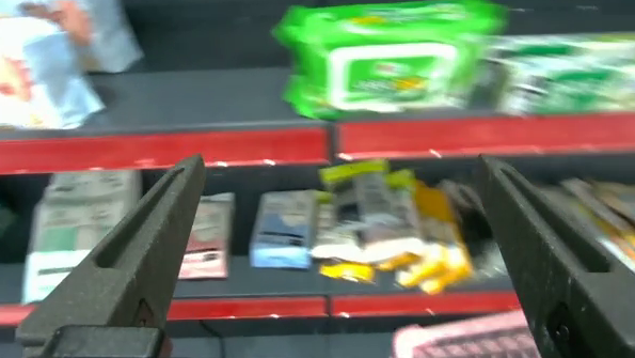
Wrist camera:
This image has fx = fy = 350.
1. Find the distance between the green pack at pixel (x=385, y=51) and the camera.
340 mm
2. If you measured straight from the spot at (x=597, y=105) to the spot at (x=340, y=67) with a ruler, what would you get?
292 mm
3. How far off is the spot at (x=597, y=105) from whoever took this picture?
396 mm
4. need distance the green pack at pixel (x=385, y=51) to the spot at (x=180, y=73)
303 mm
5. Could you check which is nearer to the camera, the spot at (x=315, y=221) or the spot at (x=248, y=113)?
the spot at (x=248, y=113)
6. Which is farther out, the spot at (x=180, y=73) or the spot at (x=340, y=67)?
the spot at (x=180, y=73)
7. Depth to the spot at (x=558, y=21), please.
629 mm
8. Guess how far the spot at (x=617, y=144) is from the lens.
412 mm
